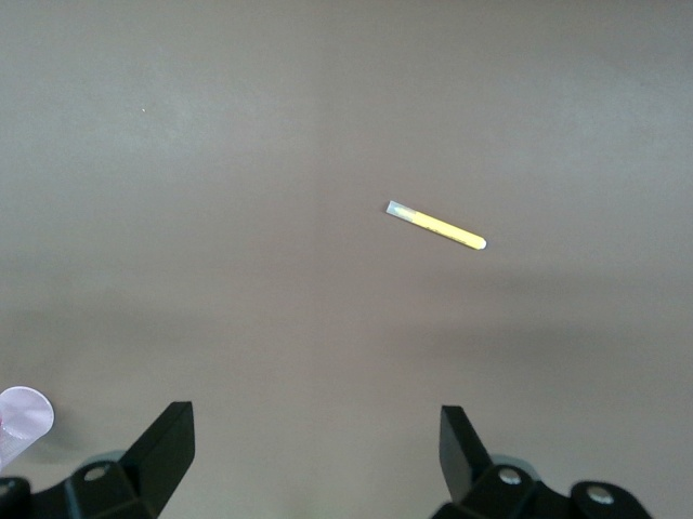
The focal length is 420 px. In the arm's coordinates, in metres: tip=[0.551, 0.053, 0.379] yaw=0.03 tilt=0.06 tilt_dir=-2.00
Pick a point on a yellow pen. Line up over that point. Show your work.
Yellow pen: at (436, 225)
Where the gripper would land: (345, 257)
Error right in the picture ≈ 0.114 m
Error up in the picture ≈ 0.042 m
Picture right, in the arm's axes = (cos(yaw), sin(yaw)) = (cos(0.03), sin(0.03)) = (1.000, 0.030)
Picture up, in the arm's axes = (-sin(yaw), cos(yaw)) = (-0.030, 1.000)
Move = error right * picture right + error up * picture up = 0.114 * (1.000, 0.030) + 0.042 * (-0.030, 1.000) = (0.113, 0.045) m
New position = tip + move = (0.551, 0.053) + (0.113, 0.045) = (0.664, 0.098) m
Length of the move = sqrt(0.113^2 + 0.045^2) = 0.122 m
Lined up to begin with (within 0.02 m)? 0.122 >= 0.02, so no
